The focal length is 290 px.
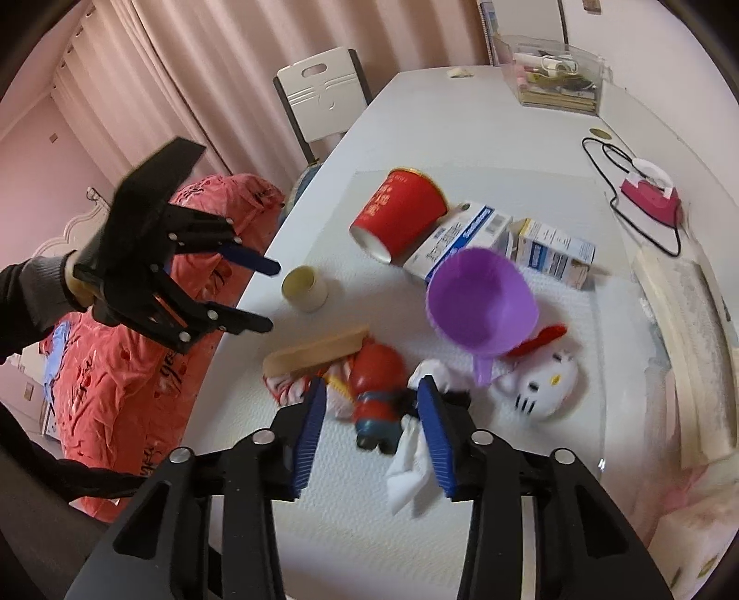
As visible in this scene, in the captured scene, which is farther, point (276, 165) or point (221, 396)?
point (276, 165)

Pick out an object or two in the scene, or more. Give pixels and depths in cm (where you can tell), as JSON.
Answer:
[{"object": "crumpled white tissue", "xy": [411, 466], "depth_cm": 15.2}, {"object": "red bottle-shaped toy", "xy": [374, 397], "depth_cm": 17.3}, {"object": "purple ribbed cup", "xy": [481, 305], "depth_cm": 19.4}, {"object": "pink-red bag", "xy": [115, 385]}, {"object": "white cat plush", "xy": [545, 383], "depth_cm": 15.1}, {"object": "cream cup", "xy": [305, 289], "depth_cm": 27.1}]

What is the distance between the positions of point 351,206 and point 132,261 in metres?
0.27

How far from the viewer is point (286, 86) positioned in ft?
2.81

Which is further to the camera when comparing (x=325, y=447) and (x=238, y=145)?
(x=238, y=145)

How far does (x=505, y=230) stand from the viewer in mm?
238

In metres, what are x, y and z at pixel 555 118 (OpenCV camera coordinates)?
(0.367, -0.381, 0.370)

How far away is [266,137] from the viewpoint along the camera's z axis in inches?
51.80

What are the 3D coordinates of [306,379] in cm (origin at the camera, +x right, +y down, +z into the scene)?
(-4.8, 5.1, 21.5)

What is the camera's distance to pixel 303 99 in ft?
2.98

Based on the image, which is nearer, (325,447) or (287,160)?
(325,447)

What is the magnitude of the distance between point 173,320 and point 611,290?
13.80 inches

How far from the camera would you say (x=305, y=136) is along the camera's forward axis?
3.457ft

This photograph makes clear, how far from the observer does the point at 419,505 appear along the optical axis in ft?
0.52

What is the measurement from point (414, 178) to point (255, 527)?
0.27 meters

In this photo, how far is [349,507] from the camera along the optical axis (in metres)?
0.17

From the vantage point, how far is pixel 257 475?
0.203ft

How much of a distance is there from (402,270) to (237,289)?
1.15 meters
